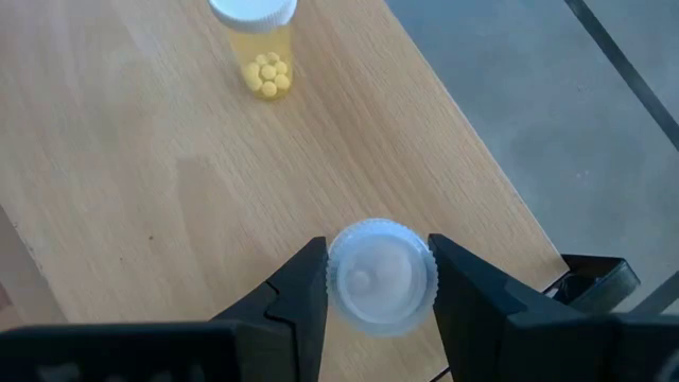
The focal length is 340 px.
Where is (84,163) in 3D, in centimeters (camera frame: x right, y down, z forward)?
(-11.4, -1.2, 14.8)

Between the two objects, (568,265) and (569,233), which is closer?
(568,265)

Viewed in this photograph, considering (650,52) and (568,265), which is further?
(650,52)

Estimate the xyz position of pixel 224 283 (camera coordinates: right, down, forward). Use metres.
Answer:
(-0.052, 0.040, 0.147)

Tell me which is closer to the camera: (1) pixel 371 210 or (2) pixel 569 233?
(1) pixel 371 210

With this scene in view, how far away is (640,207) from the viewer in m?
1.293

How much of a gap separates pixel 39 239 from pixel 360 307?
0.458 ft

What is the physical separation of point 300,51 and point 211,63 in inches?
1.70

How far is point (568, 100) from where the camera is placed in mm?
1328

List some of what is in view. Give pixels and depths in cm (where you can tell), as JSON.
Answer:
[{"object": "white-capped clear bottle", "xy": [381, 278]}, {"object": "shelf", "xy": [128, 191], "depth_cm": 14.8}]

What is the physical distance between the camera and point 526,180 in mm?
1256

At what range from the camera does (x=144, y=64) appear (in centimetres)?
15.9

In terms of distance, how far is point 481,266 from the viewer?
81 millimetres

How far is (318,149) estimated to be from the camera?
16.1 cm

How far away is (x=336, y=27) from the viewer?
173 mm

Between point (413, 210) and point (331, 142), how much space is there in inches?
1.97

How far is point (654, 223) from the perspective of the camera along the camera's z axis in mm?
1290

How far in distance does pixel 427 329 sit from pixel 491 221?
0.059 metres
